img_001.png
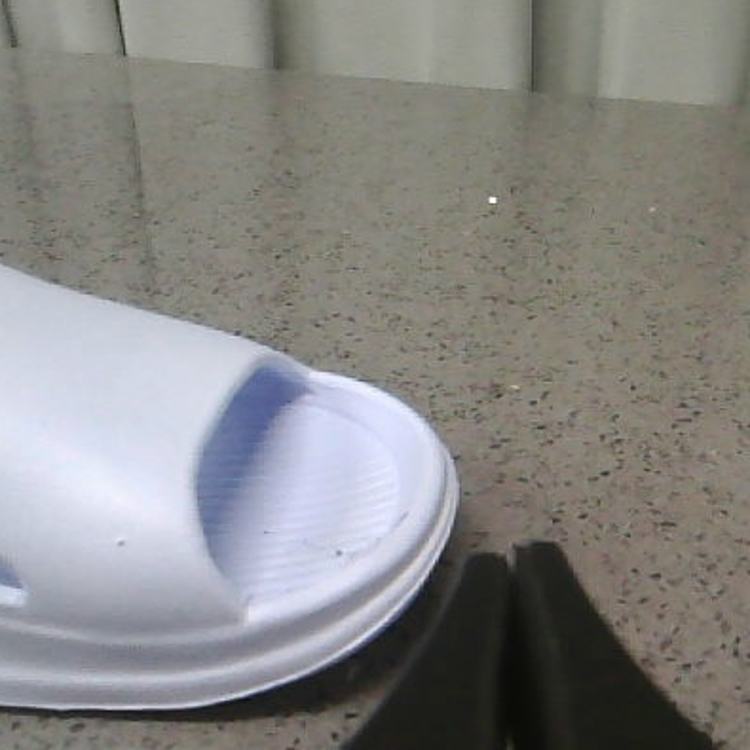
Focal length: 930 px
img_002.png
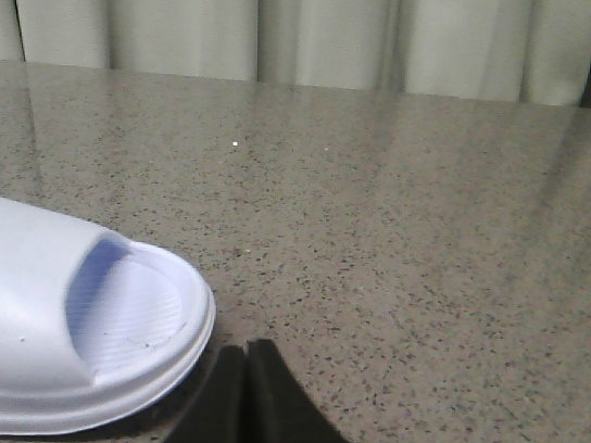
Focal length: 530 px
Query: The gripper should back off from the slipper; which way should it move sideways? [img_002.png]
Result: right
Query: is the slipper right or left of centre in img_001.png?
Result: left
